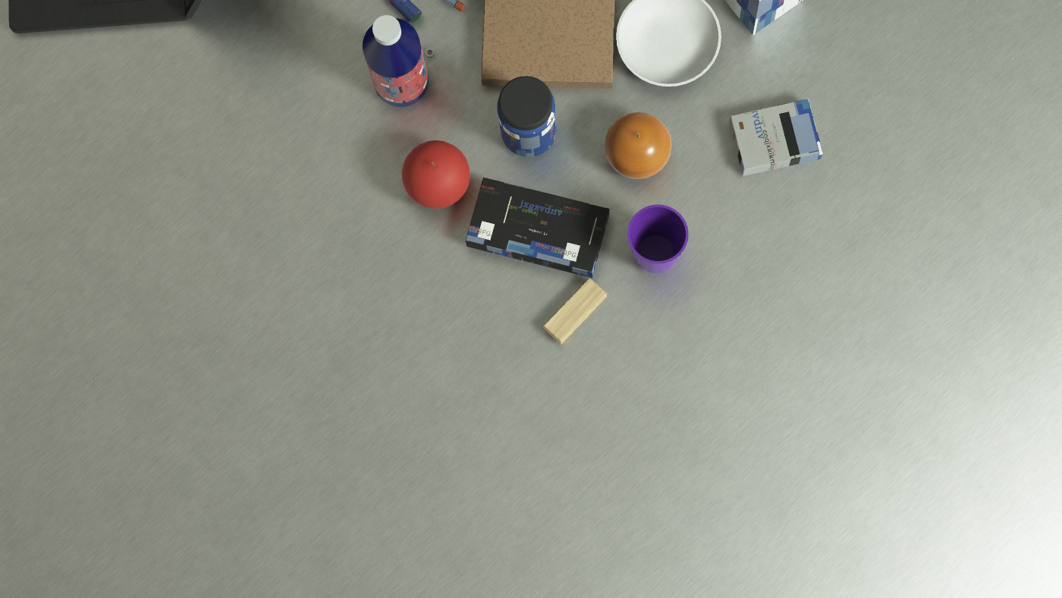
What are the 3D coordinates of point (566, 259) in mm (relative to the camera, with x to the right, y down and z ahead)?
(40, -45, 2491)

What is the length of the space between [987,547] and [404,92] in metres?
0.82

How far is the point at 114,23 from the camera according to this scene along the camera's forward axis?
2.59 m

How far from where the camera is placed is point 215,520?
2468 millimetres

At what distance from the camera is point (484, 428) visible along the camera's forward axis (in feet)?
8.14

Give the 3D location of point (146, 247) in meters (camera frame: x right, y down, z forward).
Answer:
(-0.441, -0.060, 2.539)

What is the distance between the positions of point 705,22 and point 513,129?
0.28 m

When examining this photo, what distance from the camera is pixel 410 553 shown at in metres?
2.45

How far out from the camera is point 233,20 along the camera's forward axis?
259.6cm

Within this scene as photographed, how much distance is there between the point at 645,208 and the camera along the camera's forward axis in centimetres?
243.9

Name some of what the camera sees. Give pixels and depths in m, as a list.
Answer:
- cup (657, 237): 2.518 m
- block (575, 310): 2.488 m

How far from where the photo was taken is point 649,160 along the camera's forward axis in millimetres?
2480

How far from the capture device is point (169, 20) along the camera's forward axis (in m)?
2.59

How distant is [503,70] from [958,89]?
0.52 meters

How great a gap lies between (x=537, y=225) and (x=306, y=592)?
1.585ft
